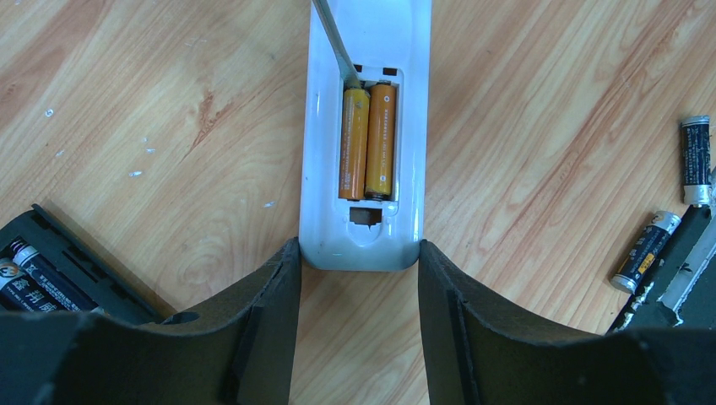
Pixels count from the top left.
What's the spatial distance between the spot at pixel 286,285 and the spot at pixel 526,239? Measure in inches. Number only.
4.5

The spot at pixel 286,285 and the spot at pixel 115,236: which of them is farther from the lens?
spot at pixel 115,236

Check which of the spot at pixel 486,143 and the spot at pixel 479,323 is farther from the camera.
spot at pixel 486,143

How far from the spot at pixel 479,323 is the spot at pixel 419,240? Measure in inches. Number only.
2.8

